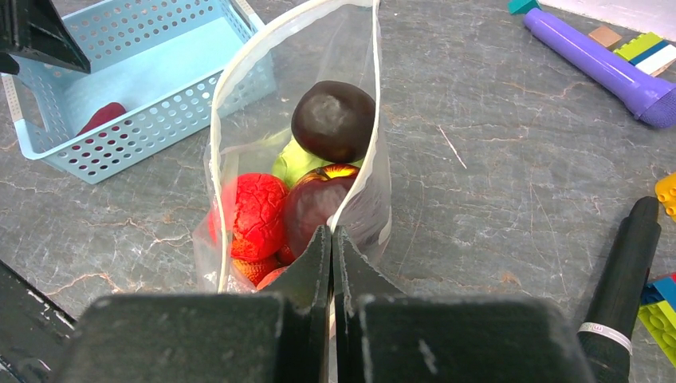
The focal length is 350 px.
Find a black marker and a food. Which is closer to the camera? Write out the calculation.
Black marker: at (604, 334), depth ~ 29.5 cm
Food: at (334, 113), depth ~ 23.5 cm
Compare the depths: 23.5 < 29.5
Closer: food
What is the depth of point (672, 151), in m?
0.409
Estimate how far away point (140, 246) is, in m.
0.391
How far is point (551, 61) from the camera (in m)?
0.478
